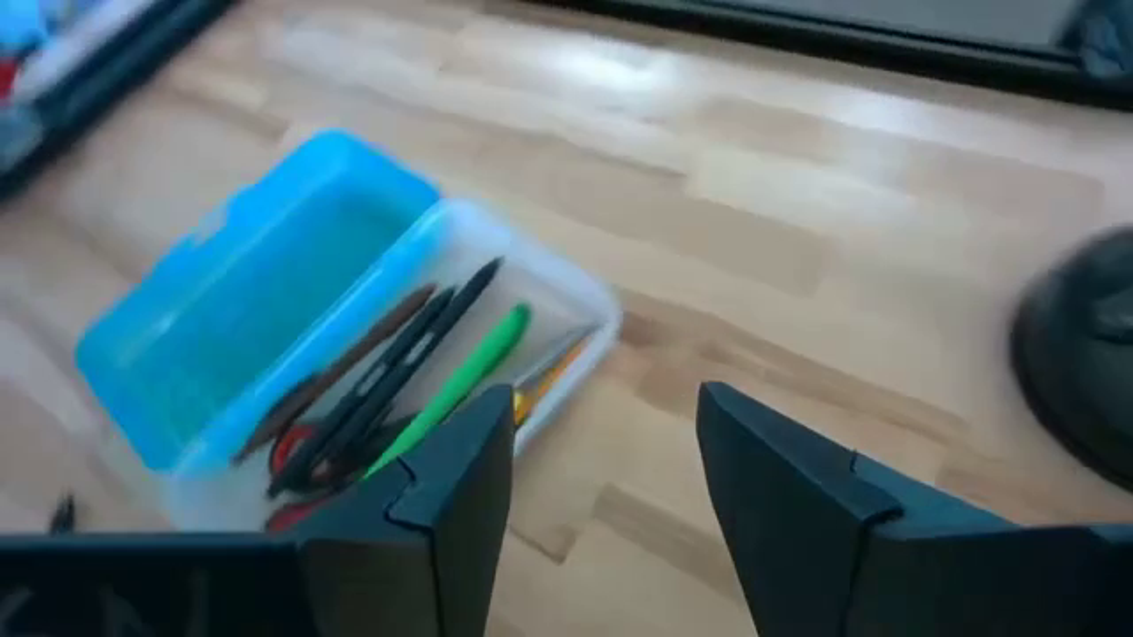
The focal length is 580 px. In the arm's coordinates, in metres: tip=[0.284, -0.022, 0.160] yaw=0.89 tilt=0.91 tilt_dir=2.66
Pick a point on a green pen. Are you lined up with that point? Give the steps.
Green pen: pixel (464, 376)
Spot straight below the gripper: (686, 549)
Offset right in the image ≈ -0.102 m
Offset up in the image ≈ 0.085 m
Image right, in the arm's axes = (cos(yaw), sin(yaw)) = (cos(0.89), sin(0.89)) = (0.629, 0.777)
Image up, in the arm's axes = (-sin(yaw), cos(yaw)) = (-0.777, 0.629)
Move = offset right * image right + offset up * image up = -0.102 * (0.629, 0.777) + 0.085 * (-0.777, 0.629) = (-0.130, -0.026) m
Target = tip + move = (0.284, -0.022) + (-0.130, -0.026) = (0.154, -0.048) m
Distance to move = sqrt((-0.130)^2 + (-0.026)^2) = 0.133 m
Lined up (within 0.02 m)? 0.133 >= 0.02, so no
